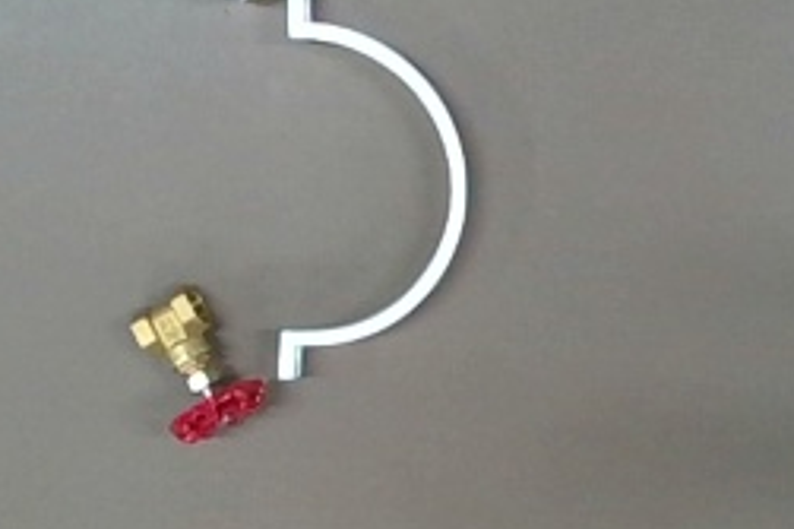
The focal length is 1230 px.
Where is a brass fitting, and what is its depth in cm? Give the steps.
Position in the image: (178, 324)
Edge pixels: (161, 304), (209, 385)
Size in the image = √((209 - 161)² + (385 - 304)²) = 94 px
Actual size ≈ 4.8 cm
Depth = focal length · actual size / size in the image = 1230 · 4.8 / 94 = 62.8 cm
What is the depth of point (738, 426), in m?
0.65
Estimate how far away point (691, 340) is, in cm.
64.0
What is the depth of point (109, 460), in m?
0.66
